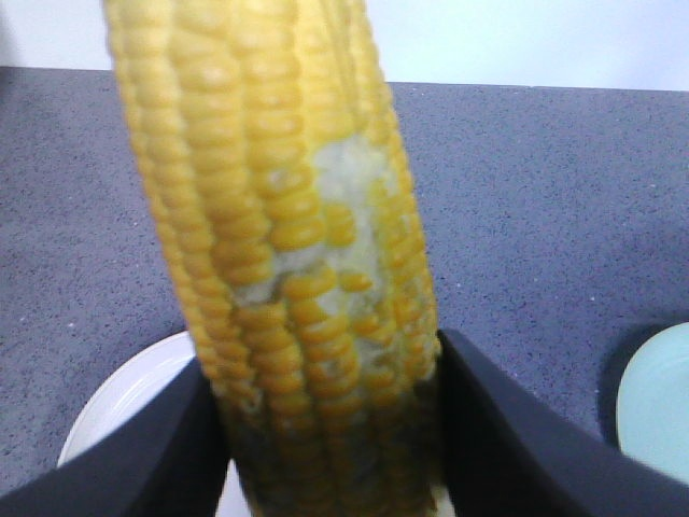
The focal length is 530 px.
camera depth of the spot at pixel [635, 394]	15.2 in
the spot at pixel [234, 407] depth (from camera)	3.3 in
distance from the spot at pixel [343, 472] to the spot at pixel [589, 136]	22.1 in
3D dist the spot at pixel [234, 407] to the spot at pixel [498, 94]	22.8 in
